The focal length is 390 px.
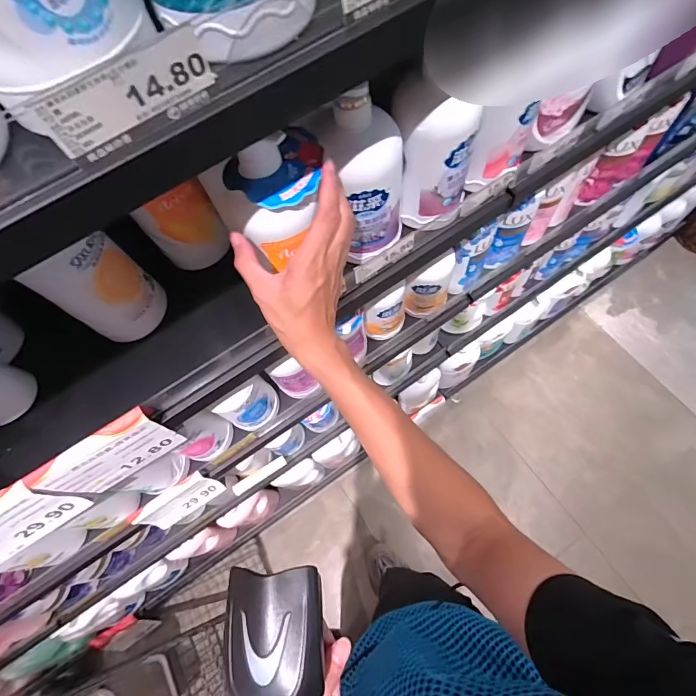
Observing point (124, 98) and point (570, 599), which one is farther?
point (570, 599)

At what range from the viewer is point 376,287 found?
0.531 m

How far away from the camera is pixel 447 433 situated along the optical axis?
151.2 cm

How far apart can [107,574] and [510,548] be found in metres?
1.027

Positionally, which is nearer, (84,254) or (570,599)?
(570,599)

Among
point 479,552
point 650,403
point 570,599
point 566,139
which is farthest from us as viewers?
point 650,403

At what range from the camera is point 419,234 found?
51.3cm

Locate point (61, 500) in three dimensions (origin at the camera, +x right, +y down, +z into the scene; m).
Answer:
(-0.346, 0.184, 0.474)

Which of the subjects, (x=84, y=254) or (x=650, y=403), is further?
(x=650, y=403)

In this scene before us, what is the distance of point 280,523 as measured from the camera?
1419mm

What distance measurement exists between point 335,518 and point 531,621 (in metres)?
1.274

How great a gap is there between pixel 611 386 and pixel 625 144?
1124 millimetres

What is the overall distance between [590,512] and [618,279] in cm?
100.9

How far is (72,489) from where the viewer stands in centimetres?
47.0

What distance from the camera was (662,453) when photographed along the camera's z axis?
1.515 metres

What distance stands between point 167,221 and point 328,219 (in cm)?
22.3

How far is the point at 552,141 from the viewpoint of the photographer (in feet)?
1.752

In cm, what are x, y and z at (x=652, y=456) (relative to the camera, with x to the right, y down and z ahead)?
(117.1, 41.8, 150.9)

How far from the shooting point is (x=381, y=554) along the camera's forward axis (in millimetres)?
1337

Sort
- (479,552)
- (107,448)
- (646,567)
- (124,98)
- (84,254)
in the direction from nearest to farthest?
(124,98), (479,552), (84,254), (107,448), (646,567)

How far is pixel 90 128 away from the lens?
20.7 centimetres

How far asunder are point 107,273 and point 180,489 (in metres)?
0.449

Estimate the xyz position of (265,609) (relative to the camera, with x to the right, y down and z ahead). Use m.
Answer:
(-0.057, 0.179, 0.269)
